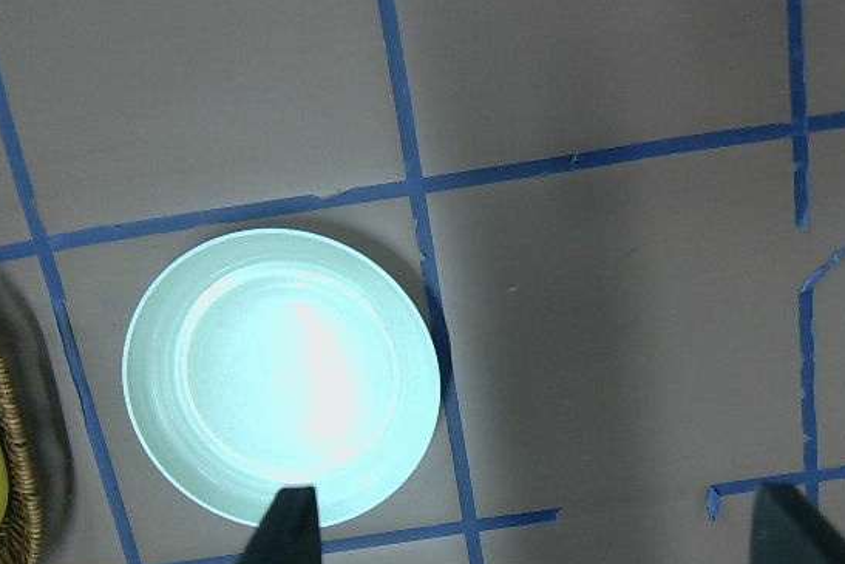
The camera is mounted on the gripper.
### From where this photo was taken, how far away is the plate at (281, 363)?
46.8 centimetres.

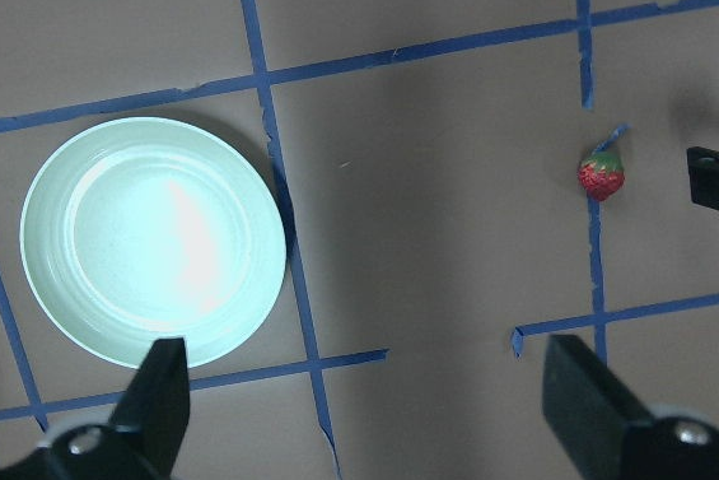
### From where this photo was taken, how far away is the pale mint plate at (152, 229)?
46.0 centimetres.

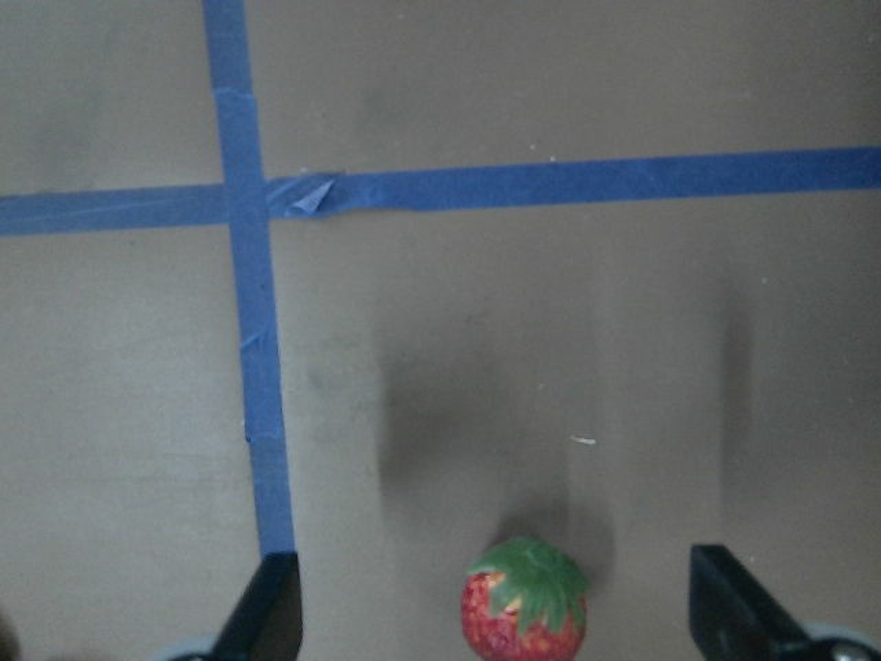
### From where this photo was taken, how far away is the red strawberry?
13.5 centimetres.

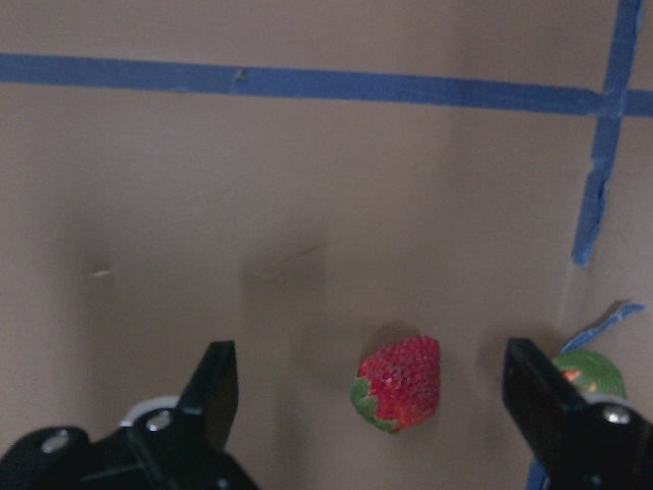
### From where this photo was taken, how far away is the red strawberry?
16.9 centimetres.

